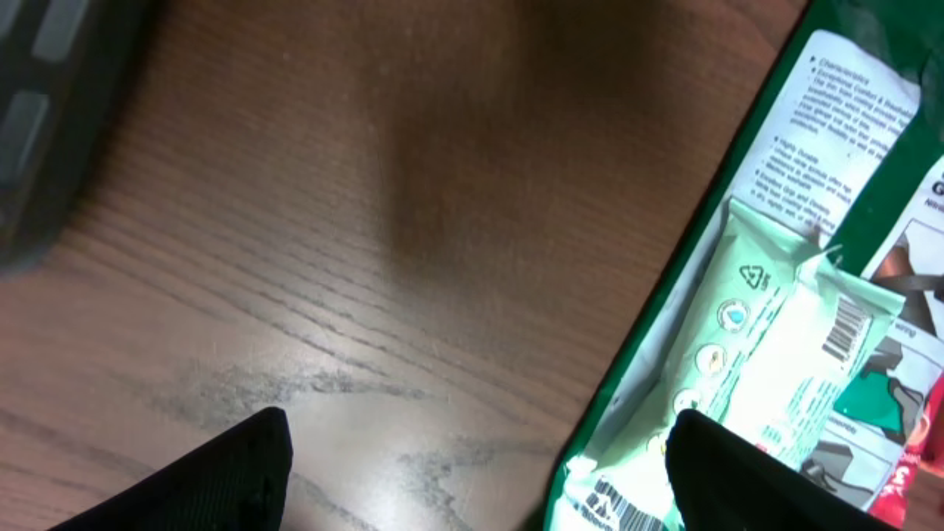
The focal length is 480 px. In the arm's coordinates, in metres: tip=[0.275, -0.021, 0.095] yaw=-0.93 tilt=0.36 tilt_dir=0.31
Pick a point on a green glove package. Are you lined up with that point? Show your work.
Green glove package: pixel (769, 344)
Spot straight below the gripper: (441, 317)
Gap right in the image ≈ 0.124 m
Gap up in the image ≈ -0.005 m
Image right, in the arm's axes = (cos(yaw), sin(yaw)) = (cos(-0.93), sin(-0.93)) = (0.598, -0.802)
Image up, in the arm's axes = (-sin(yaw), cos(yaw)) = (0.802, 0.598)
Move = gap right × image right + gap up × image up = 0.124 × (0.598, -0.802) + (-0.005) × (0.802, 0.598) = (0.070, -0.102) m
New position = tip + move = (0.275, -0.021) + (0.070, -0.102) = (0.345, -0.123) m
Length of the move = √(0.070² + (-0.102)²) = 0.124 m
Lined up (within 0.02 m)? 0.124 ≥ 0.02, so no
